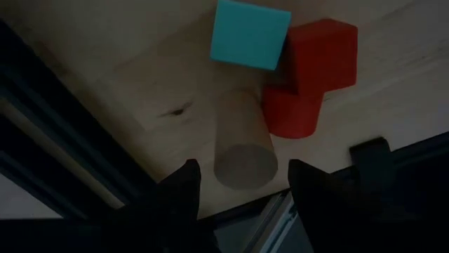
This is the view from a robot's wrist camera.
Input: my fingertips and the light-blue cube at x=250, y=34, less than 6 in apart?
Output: Yep
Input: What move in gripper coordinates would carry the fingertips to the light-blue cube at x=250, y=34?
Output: It's 1 mm to the right, 61 mm up and 22 mm forward.
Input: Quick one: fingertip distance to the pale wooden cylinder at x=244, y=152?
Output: That's about 15 mm.
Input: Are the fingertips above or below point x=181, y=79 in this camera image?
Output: In the camera image, the fingertips are below point x=181, y=79.
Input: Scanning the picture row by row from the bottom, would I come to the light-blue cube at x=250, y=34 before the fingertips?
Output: Nope.
